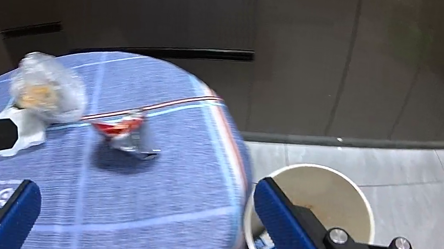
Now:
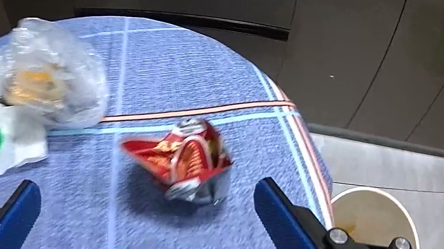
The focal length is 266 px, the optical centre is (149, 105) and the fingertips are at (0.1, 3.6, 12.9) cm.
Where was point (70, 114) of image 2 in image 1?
[60, 112]
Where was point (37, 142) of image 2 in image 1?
[39, 133]
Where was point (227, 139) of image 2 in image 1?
[162, 123]
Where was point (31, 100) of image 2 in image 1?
[35, 103]
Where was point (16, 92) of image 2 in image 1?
[26, 98]
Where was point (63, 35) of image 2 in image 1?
[56, 63]
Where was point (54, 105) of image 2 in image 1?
[50, 106]
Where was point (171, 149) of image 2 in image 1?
[121, 127]
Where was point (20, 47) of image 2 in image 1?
[27, 69]
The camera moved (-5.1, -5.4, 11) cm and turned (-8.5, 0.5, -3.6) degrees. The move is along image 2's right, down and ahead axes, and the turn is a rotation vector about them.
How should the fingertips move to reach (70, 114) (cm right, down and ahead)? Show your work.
In image 1: (60, 112)
Lens distortion: small
With the camera's turn undone = (60, 112) rotated by (8.5, -0.5, 3.6) degrees = (58, 67)
Parallax in y = 67 - 114 = -47 px
Pixels from centre = 67 - 105 = -38 px
Depth = (focal length * move down - pixels from centre * move ahead) / parallax = (266 * (-5.4) - (-38) * 11) / (-47) = (-1436.4 - (-418)) / (-47) = -1018.4 / (-47) = 21.7 cm
Right of the camera: about -6.7 cm
Down from the camera: about 0.7 cm
Offset = (right, down, depth) - fingertips = (-6.7, 0.7, 21.7) - (0.1, 3.6, 12.9) = (-6.8, -2.9, 8.8) cm
Between the fingers? no
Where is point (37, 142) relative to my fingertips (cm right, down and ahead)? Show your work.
In image 1: (39, 133)
Lens distortion: small
With the camera's turn undone = (39, 133) rotated by (8.5, -0.5, 3.6) degrees = (36, 86)
Parallax in y = 86 - 142 = -56 px
Pixels from centre = 86 - 105 = -19 px
Depth = (focal length * move down - pixels from centre * move ahead) / parallax = (266 * (-5.4) - (-19) * 11) / (-56) = (-1436.4 - (-209)) / (-56) = -1227.4 / (-56) = 21.9 cm
Right of the camera: about -10.1 cm
Down from the camera: about 3.3 cm
Offset = (right, down, depth) - fingertips = (-10.1, 3.3, 21.9) - (0.1, 3.6, 12.9) = (-10.2, -0.3, 9.0) cm
Between the fingers? no
